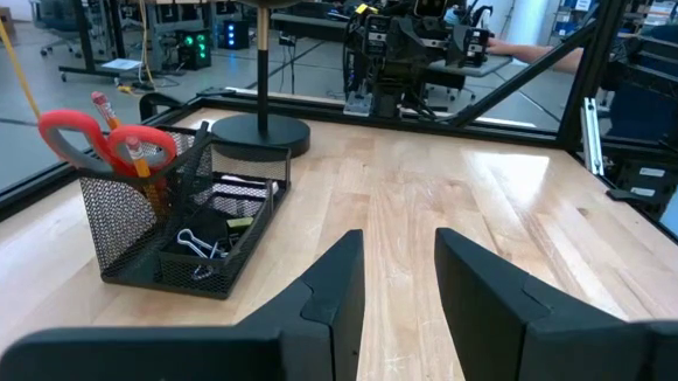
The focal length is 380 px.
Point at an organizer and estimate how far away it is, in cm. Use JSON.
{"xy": [215, 188], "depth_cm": 37.3}
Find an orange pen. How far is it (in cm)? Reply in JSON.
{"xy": [100, 101], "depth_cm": 23.4}
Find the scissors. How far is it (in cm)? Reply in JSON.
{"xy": [60, 119], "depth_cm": 21.3}
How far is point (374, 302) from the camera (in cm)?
31.6
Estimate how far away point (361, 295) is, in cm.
8.9
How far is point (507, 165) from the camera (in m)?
0.630
